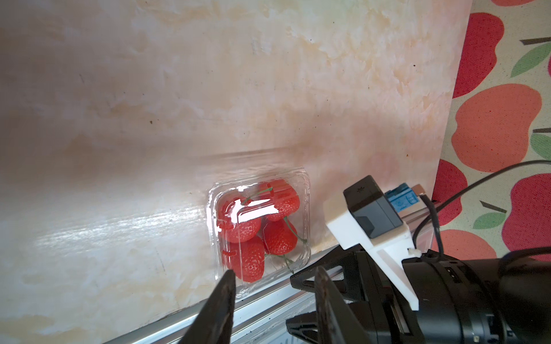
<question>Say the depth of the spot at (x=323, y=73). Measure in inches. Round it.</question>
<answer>~9 in</answer>
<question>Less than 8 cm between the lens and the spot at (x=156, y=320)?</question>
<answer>No</answer>
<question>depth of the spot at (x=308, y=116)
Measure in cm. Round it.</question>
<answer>~23 cm</answer>
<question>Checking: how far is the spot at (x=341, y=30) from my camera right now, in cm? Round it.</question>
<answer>~23 cm</answer>
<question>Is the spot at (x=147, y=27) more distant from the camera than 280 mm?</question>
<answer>No</answer>
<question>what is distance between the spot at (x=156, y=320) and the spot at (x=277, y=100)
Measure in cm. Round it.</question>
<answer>~22 cm</answer>
